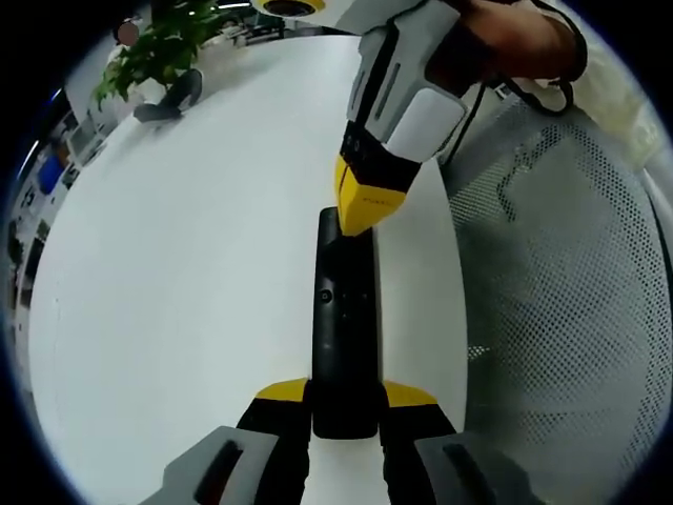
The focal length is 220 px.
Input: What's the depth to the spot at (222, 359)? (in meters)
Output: 0.127
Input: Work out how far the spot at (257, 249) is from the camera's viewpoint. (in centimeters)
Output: 15.9
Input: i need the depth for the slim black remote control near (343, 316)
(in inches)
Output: 5.2
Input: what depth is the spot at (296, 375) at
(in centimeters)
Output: 12.7
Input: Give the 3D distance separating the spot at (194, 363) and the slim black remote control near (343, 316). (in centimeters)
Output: 11.7
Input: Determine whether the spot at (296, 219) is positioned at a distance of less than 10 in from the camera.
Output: Yes
